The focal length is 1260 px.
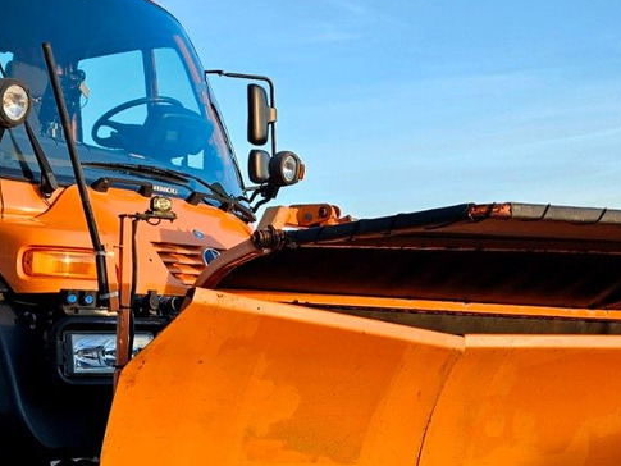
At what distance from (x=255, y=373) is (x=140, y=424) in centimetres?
34

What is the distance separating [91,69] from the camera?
5310 mm

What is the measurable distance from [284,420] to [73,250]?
124cm

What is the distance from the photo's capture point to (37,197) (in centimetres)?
461

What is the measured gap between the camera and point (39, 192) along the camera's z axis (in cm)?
462

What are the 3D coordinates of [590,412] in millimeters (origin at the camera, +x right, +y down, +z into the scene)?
(881, 569, 4022)

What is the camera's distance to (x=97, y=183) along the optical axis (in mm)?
4725

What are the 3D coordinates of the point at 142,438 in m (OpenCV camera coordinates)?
(-0.43, 0.53, 3.20)

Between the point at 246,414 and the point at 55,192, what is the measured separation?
1.63 m

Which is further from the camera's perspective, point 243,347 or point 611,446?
point 611,446

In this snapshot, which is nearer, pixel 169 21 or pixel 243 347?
pixel 243 347

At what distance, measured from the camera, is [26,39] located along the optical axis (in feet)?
16.7

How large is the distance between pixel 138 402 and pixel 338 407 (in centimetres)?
64

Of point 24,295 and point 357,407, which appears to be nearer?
point 357,407

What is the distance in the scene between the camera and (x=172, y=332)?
309 centimetres

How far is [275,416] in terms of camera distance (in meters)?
3.43

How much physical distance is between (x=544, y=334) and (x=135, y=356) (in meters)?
1.31

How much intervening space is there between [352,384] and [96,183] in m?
1.64

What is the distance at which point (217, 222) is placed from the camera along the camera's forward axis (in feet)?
16.8

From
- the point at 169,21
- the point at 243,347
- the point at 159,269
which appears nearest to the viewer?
the point at 243,347

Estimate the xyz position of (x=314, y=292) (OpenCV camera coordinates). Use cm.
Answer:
(1, 17, 364)

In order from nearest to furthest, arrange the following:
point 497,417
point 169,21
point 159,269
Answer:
1. point 497,417
2. point 159,269
3. point 169,21
